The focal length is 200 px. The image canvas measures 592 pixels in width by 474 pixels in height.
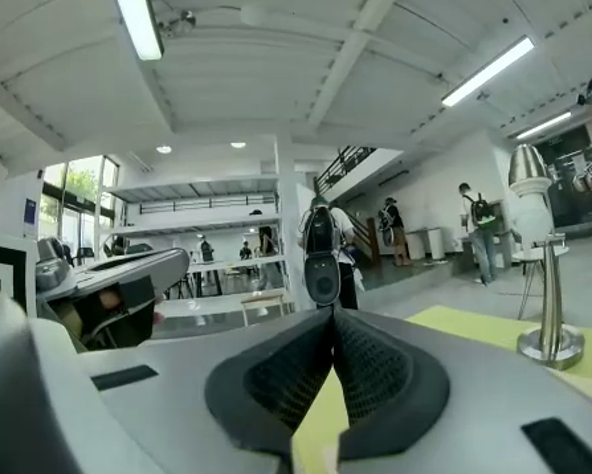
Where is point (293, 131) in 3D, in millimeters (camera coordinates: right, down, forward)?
(-80, -1516, 2677)

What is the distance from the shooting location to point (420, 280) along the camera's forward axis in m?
2.946

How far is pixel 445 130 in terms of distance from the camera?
108.92 inches

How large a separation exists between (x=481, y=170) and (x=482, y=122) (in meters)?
0.954

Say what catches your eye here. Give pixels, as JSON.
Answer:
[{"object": "lamp", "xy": [546, 261]}]

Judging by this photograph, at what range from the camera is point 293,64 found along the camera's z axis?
5.414 feet

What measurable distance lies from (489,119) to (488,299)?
327.4 cm

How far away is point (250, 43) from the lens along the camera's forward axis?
1.370 meters

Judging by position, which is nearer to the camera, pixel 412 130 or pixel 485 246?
pixel 485 246

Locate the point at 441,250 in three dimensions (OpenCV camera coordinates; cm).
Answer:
(320.1, 37.8, 370.2)

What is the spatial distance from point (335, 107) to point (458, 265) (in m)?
3.707

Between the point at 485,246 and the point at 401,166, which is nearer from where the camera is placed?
the point at 485,246

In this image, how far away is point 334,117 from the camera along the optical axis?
260.7 cm

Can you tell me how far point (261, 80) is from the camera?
1.858 m

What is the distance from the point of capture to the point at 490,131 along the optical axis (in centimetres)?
245.3

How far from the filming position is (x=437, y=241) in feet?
12.200

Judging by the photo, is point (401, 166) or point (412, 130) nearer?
point (412, 130)

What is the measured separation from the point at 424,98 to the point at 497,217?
2623 millimetres
